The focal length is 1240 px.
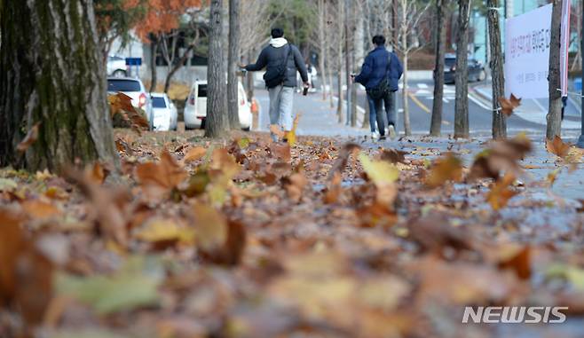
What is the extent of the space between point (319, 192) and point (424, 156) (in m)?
7.00

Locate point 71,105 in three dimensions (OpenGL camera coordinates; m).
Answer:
(-1.44, 0.42, -8.12)

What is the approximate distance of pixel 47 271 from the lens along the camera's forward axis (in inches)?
133

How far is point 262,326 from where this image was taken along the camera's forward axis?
10.9 feet

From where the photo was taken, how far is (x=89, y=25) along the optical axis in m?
8.20

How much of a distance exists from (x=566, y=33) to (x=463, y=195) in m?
11.9

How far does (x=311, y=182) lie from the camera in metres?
8.45

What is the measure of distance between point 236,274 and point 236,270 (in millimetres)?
75

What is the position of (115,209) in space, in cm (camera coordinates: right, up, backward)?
(-66, -15, -464)

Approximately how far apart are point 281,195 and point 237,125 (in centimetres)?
2467

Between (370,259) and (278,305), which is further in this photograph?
(370,259)

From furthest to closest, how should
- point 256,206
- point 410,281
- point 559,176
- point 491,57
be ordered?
point 491,57
point 559,176
point 256,206
point 410,281

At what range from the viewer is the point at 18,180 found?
7914 mm

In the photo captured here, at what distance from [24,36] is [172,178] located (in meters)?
2.18

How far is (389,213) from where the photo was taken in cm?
573

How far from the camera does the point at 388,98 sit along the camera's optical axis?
66.9 feet

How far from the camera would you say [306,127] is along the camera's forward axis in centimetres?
4628

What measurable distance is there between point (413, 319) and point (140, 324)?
768mm

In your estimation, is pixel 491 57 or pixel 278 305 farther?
pixel 491 57

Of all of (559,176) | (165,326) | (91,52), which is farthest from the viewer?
(559,176)

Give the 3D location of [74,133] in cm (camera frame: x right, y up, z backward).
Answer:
(-142, 23, -809)

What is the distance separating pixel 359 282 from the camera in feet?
12.2

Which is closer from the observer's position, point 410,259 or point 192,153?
point 410,259
